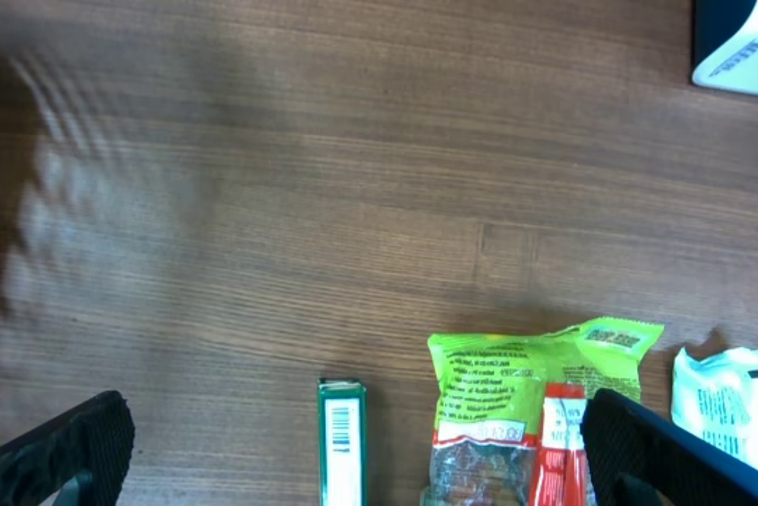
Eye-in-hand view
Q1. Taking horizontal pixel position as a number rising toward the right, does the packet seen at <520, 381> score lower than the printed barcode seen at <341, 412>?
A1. No

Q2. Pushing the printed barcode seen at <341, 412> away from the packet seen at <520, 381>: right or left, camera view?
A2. Left

